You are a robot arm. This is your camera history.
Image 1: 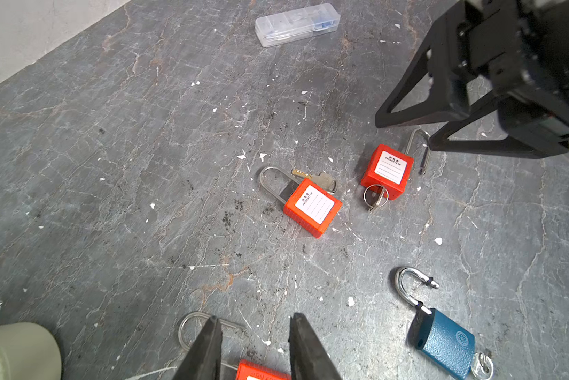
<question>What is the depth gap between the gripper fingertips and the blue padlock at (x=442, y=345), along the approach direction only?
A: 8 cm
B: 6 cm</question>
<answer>B</answer>
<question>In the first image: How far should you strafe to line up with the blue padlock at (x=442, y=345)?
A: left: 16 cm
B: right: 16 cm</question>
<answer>B</answer>
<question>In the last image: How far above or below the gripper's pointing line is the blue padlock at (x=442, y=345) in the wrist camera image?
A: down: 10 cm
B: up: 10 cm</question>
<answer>A</answer>
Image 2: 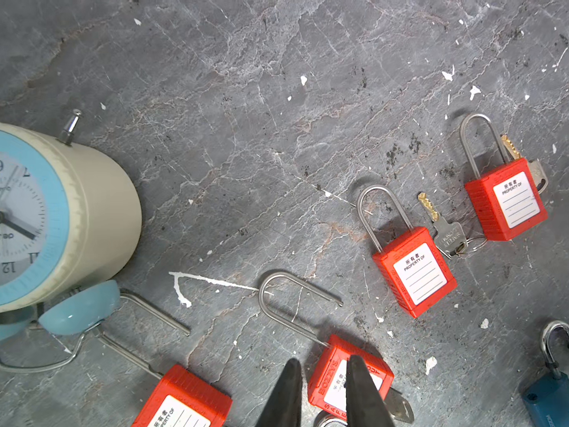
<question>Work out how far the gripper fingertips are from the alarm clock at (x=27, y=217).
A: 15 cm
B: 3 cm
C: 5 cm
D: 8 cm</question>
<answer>A</answer>
